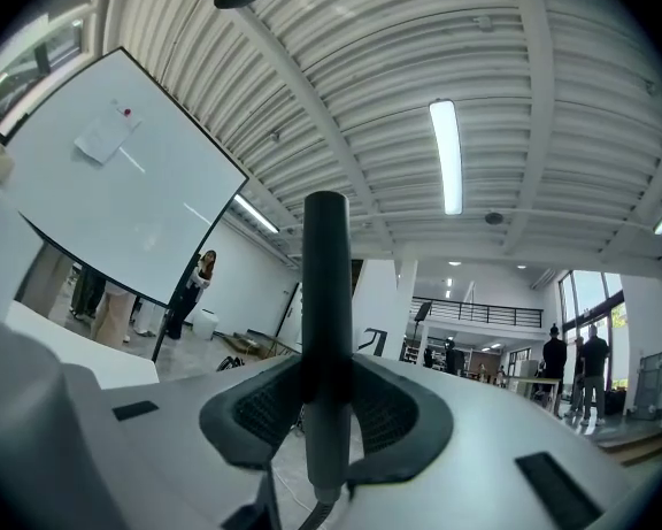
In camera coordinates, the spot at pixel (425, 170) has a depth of 168.7 centimeters.
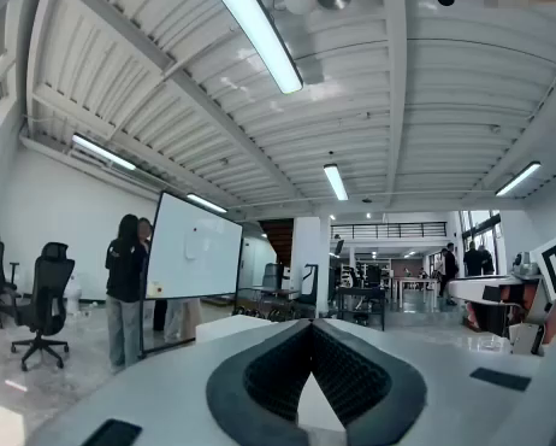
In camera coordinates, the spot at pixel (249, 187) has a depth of 416.4 centimeters.
